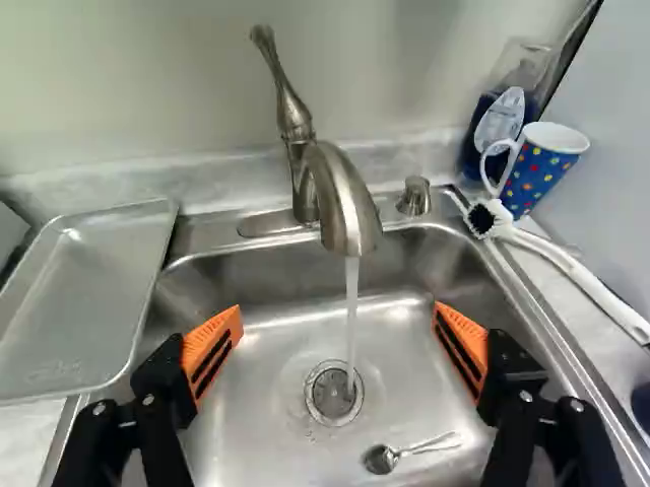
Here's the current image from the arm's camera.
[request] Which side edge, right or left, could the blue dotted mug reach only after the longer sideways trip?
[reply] left
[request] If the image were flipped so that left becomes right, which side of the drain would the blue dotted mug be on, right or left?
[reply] left
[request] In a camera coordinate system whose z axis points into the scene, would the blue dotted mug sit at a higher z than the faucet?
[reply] yes
